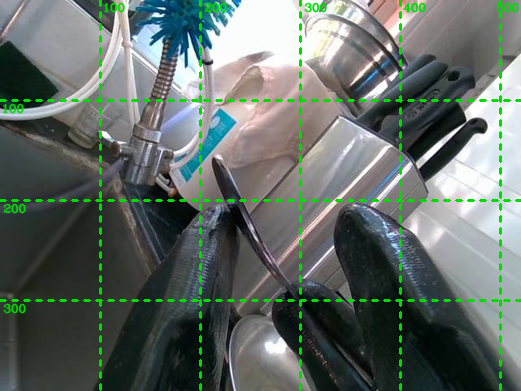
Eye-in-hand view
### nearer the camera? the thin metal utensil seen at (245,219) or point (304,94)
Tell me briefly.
Looks like the thin metal utensil seen at (245,219).

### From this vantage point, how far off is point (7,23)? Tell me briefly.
Roughly 33.0 cm from the viewpoint.

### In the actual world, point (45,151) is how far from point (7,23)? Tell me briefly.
About 13.1 cm.

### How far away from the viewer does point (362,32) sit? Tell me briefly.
Somewhere near 44.3 cm.

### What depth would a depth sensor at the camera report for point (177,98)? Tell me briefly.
Around 47.0 cm.

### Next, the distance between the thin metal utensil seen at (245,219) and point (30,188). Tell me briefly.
Close to 39.1 cm.

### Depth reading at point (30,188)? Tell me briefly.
Looks like 37.5 cm.

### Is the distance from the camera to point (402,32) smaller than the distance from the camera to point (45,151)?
no

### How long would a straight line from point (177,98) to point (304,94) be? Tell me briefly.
Close to 18.9 cm.

